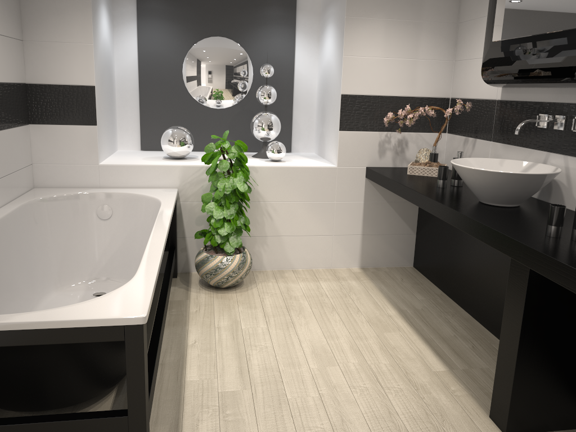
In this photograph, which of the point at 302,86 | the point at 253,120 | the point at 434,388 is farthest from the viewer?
the point at 302,86

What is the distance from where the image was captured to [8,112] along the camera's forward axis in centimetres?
311

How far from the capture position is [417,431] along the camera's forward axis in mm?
2151

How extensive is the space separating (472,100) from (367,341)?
191 centimetres

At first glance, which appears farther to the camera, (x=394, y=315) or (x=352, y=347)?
(x=394, y=315)

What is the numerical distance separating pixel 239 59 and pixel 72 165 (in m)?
1.69

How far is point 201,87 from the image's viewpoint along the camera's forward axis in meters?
4.37

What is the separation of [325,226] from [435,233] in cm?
85

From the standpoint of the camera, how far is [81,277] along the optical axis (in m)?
3.51

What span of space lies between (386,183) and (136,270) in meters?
1.87

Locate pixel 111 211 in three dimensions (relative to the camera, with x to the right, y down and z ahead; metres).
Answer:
(-1.25, 0.09, 3.53)

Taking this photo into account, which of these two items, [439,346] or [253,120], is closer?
[439,346]

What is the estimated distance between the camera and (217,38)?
4.33 meters

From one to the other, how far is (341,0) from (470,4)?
3.09 feet

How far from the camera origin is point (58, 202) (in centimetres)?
338

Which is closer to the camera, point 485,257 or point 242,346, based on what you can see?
point 242,346

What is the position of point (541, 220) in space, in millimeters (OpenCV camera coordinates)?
(1230, 100, 2414)

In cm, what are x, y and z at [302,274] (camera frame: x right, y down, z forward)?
(11, 59, 394)

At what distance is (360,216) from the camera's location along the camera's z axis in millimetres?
4037

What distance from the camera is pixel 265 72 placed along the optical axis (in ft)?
13.5

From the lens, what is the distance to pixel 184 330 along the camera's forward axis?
117 inches

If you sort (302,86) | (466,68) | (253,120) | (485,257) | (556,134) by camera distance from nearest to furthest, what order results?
1. (556,134)
2. (485,257)
3. (466,68)
4. (253,120)
5. (302,86)

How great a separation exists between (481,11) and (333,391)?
2749mm
